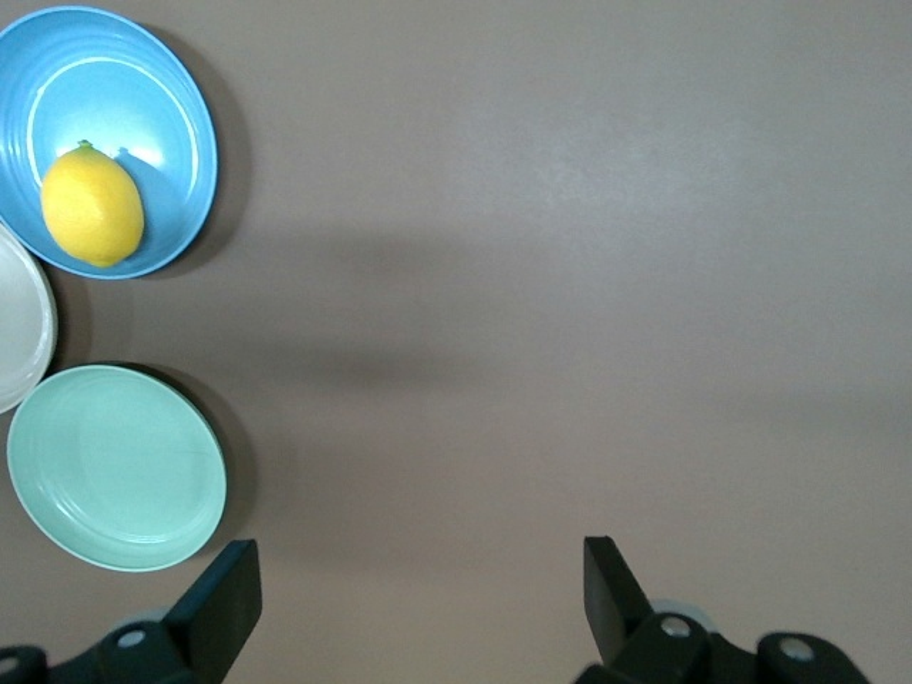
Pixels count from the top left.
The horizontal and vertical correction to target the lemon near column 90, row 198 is 25 cm left and 14 cm up.
